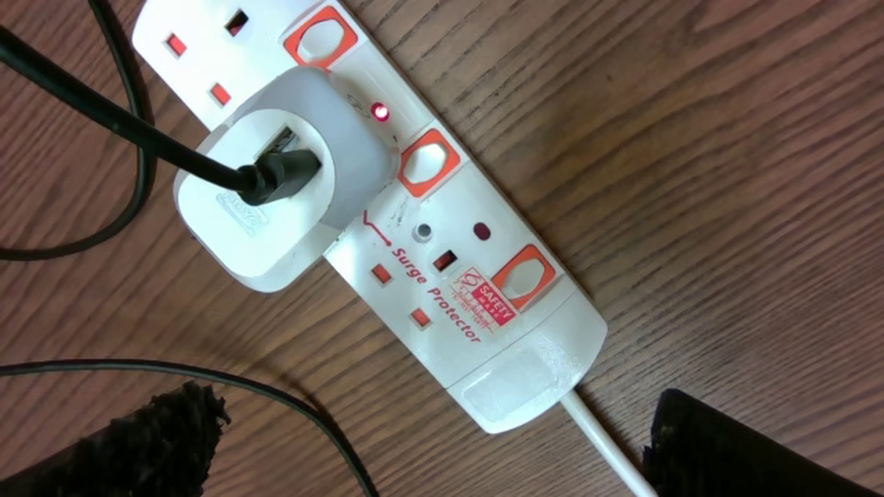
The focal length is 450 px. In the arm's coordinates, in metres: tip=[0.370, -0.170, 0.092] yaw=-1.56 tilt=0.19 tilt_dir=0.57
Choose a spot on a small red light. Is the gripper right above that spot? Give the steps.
Small red light: at (379, 109)
Spot straight below the gripper: (458, 290)
Error right in the image ≈ -0.028 m
Error up in the image ≈ 0.063 m
Image right, in the arm's axes = (cos(yaw), sin(yaw)) = (cos(-1.56), sin(-1.56)) = (0.011, -1.000)
Image up, in the arm's axes = (-sin(yaw), cos(yaw)) = (1.000, 0.011)
Move = error right × image right + error up × image up = -0.028 × (0.011, -1.000) + 0.063 × (1.000, 0.011) = (0.063, 0.029) m
Goal = tip + move = (0.370, -0.170) + (0.063, 0.029) = (0.433, -0.141) m
Length of the move = √(0.063² + 0.029²) = 0.069 m
Lined up (within 0.02 m)? 0.069 ≥ 0.02, so no
